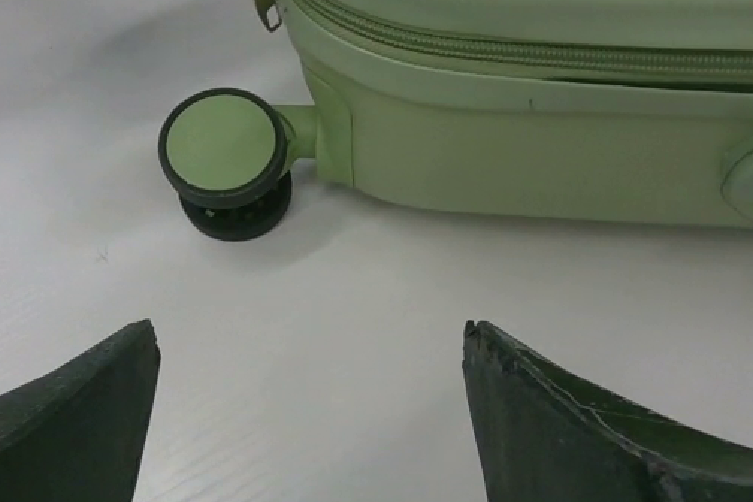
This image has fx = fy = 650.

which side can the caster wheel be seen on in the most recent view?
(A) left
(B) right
A
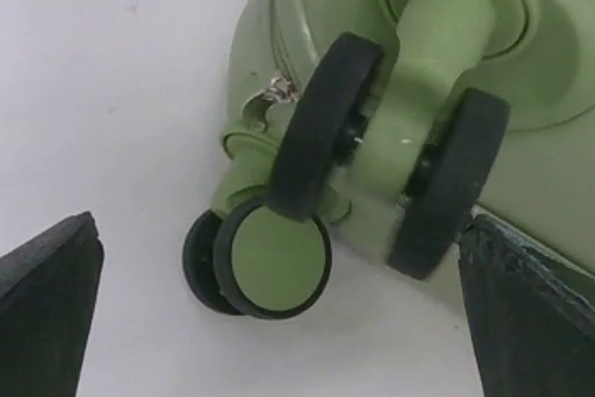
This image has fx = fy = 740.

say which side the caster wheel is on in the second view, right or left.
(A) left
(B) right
B
